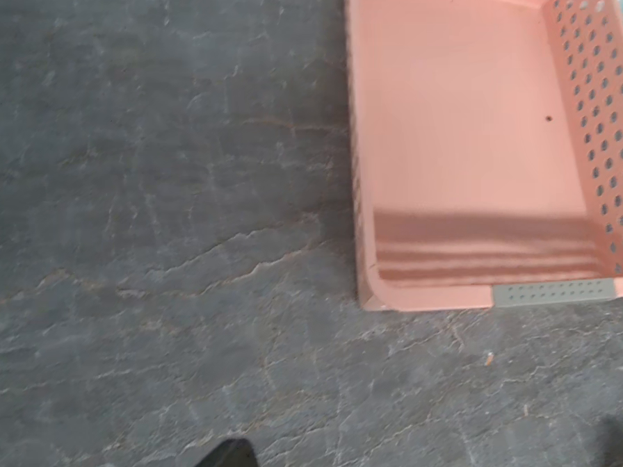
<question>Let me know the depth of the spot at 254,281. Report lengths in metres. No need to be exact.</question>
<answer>roughly 0.31 metres</answer>
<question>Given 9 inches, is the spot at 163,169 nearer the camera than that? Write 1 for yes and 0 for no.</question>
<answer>0</answer>
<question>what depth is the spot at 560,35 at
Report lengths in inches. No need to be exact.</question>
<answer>roughly 15 inches</answer>
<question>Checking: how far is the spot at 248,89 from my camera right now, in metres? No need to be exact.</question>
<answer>roughly 0.35 metres</answer>
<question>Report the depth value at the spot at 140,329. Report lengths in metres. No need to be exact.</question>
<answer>roughly 0.30 metres</answer>
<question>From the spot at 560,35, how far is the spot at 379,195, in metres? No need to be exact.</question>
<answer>roughly 0.23 metres</answer>
